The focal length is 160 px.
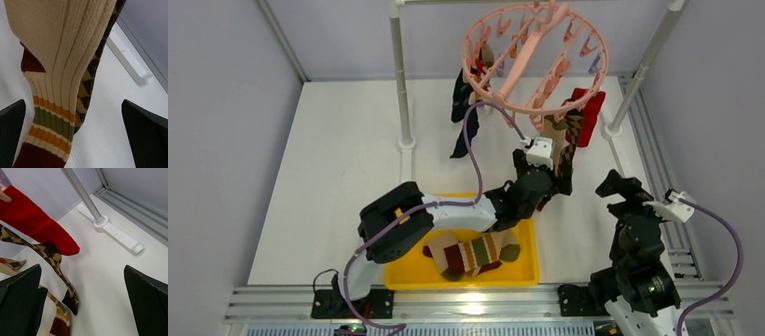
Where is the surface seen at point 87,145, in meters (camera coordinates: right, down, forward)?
(0.005, 0.103, 0.264)

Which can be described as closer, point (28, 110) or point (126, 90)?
point (28, 110)

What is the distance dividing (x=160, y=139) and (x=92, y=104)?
0.221 meters

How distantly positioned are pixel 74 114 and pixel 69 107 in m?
0.012

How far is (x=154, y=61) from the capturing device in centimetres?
46.0

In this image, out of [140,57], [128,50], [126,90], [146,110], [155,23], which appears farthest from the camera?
[155,23]

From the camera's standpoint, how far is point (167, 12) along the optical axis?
17.35 inches

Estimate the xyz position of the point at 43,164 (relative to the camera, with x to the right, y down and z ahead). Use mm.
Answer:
(-58, 114, 218)

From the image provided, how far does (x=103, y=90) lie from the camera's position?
1.081 feet

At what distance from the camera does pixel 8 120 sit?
4.29 inches

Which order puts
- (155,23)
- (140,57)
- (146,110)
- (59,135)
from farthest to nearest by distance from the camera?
1. (155,23)
2. (140,57)
3. (59,135)
4. (146,110)

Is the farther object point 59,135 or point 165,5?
point 165,5

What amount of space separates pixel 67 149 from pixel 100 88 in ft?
0.494

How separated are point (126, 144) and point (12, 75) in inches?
9.53

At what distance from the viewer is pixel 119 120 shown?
0.308 metres

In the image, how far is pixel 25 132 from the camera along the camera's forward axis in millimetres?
239

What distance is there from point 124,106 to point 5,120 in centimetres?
10.1

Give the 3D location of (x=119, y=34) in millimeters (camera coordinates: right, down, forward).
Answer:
(97, -135, 436)

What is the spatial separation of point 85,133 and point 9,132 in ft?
0.589

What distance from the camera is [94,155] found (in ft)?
0.851

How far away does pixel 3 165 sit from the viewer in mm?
100

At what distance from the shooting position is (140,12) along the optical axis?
19.82 inches

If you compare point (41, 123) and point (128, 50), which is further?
point (128, 50)
